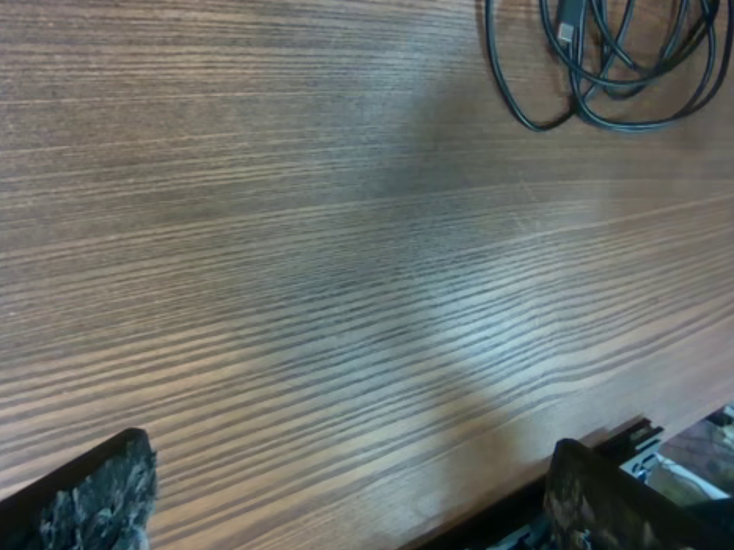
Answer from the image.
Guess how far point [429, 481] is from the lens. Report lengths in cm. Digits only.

34.9

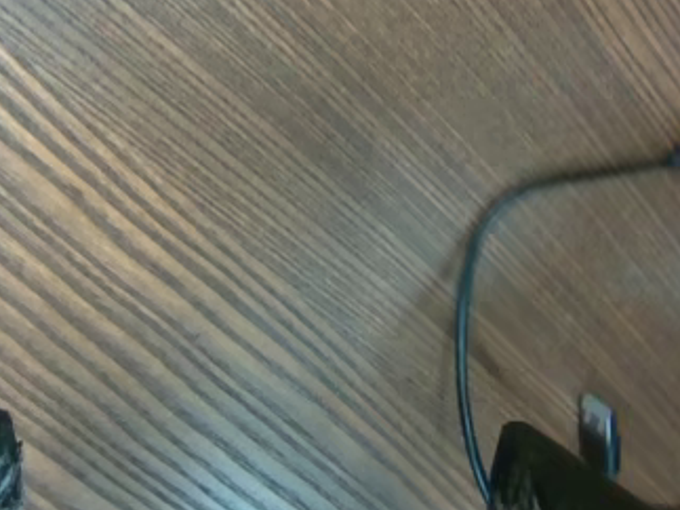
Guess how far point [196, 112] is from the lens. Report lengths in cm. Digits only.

17.8

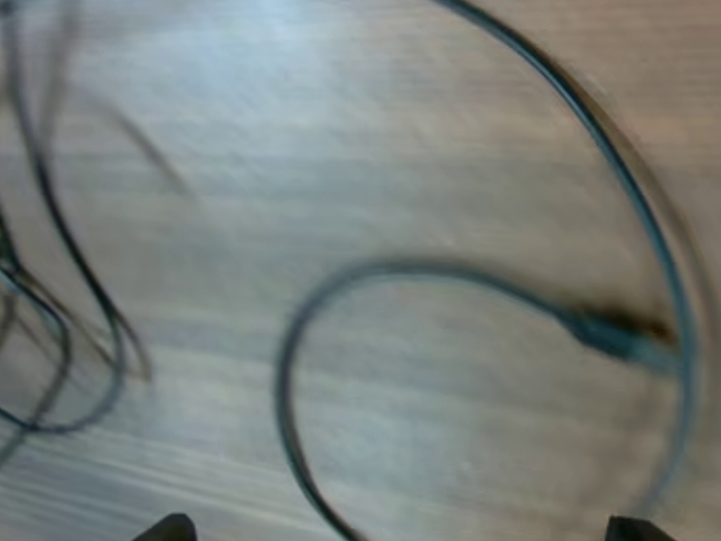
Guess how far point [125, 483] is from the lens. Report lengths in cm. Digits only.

31.9

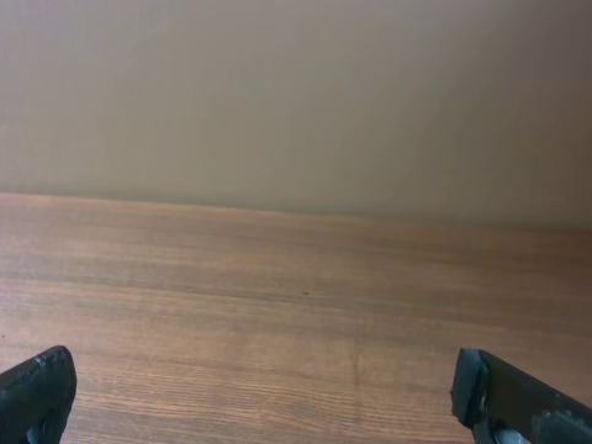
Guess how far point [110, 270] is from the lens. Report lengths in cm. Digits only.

44.8

